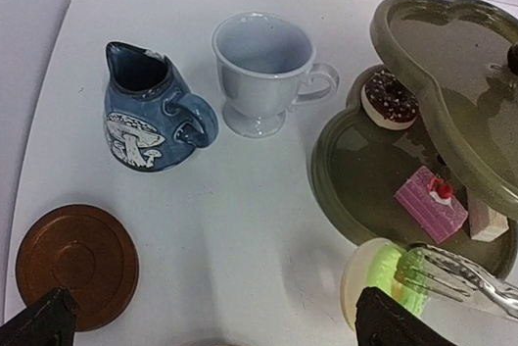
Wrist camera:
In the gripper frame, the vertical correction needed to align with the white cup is 28 mm up.
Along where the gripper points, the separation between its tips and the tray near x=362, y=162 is 205 mm.
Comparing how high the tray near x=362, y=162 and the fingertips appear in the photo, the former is higher.
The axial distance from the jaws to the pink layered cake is 143 mm.
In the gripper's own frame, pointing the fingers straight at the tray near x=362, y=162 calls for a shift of 141 mm right and 63 mm down.
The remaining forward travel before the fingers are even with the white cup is 255 mm.
